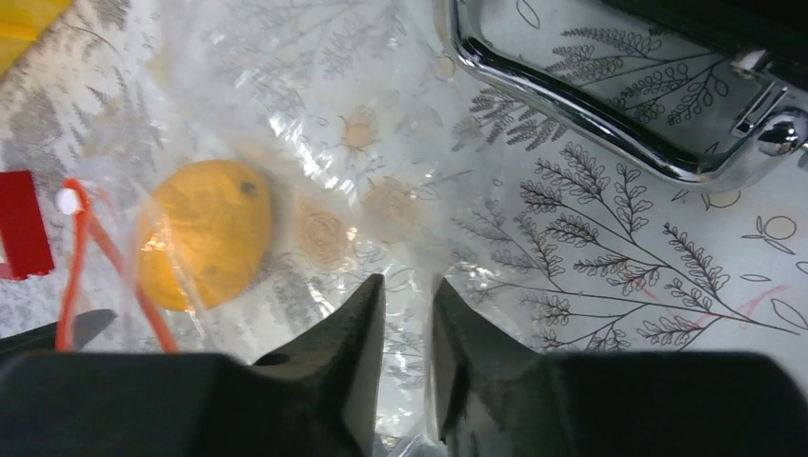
> If the camera image were mistakenly flipped horizontally, would the red block near [29, 259] appear to the right or left of the gripper? Return JSON.
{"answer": "right"}
> If I flick the yellow tray near [21, 32] sideways toward whichever left-or-right border of the image is farthest, does it go left or right? Return JSON.
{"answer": "right"}
> Assuming grippers parked at each side edge of the image and the closer one picks things up, will the left gripper pick up the yellow tray near [21, 32]? Return JSON.
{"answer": "yes"}
